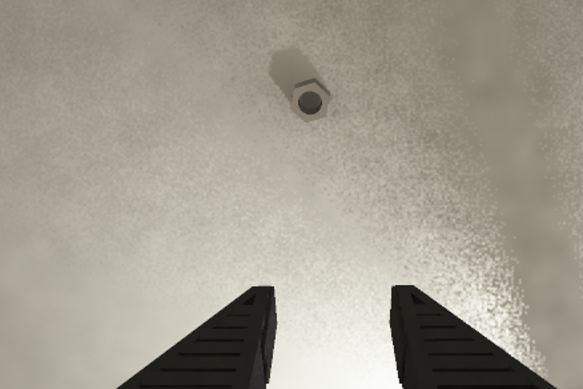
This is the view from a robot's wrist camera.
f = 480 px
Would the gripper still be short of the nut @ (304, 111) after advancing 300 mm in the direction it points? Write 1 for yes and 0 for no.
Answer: 0
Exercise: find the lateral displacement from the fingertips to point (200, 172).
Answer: Left 101 mm
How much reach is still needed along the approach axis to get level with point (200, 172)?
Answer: 240 mm
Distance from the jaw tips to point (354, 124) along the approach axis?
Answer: 243 mm
